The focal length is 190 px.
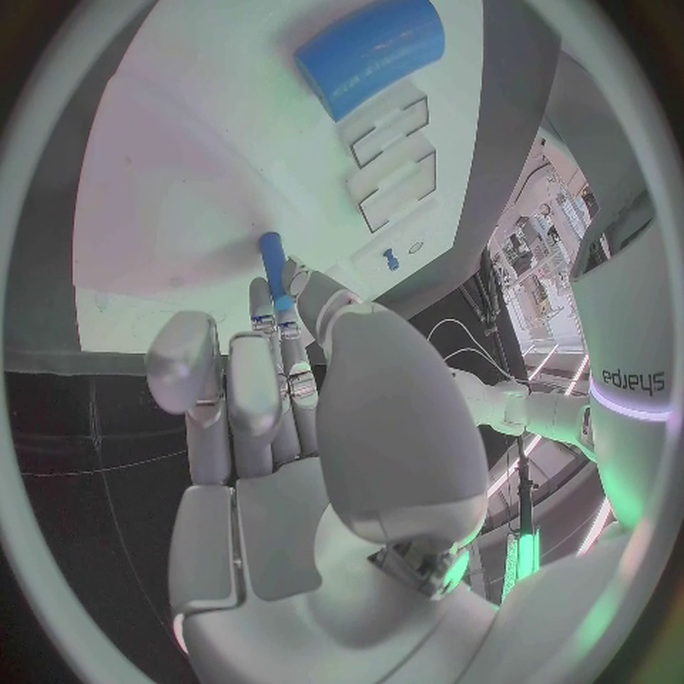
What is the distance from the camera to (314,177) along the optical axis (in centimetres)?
11.1

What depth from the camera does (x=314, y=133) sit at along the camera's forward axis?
0.09m

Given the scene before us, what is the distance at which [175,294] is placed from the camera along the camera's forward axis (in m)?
0.13

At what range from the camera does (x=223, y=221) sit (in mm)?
104

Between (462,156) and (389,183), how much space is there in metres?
0.10

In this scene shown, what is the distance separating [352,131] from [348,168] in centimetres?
2.4

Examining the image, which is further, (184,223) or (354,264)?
(354,264)

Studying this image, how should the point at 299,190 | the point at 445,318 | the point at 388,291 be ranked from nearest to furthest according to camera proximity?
the point at 299,190 < the point at 388,291 < the point at 445,318

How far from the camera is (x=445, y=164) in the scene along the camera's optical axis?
132 millimetres

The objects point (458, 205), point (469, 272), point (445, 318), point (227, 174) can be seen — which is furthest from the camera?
point (445, 318)

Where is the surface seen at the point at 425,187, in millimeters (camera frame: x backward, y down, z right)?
(-127, -100, 73)

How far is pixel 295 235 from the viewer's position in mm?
147

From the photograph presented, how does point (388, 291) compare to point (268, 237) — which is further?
point (388, 291)

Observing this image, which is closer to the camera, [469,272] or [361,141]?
[361,141]

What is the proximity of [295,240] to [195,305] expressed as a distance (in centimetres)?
10.5

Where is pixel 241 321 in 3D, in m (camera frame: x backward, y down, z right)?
(-0.214, -0.019, -0.112)

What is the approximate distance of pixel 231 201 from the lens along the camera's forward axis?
0.318 ft

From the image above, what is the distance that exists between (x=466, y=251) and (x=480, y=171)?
22.8 cm

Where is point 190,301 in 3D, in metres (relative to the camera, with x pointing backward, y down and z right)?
(-0.142, -0.029, -0.129)

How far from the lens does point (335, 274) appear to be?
0.722ft

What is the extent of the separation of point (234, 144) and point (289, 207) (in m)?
0.06

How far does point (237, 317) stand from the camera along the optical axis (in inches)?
8.03

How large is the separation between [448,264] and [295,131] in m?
0.40
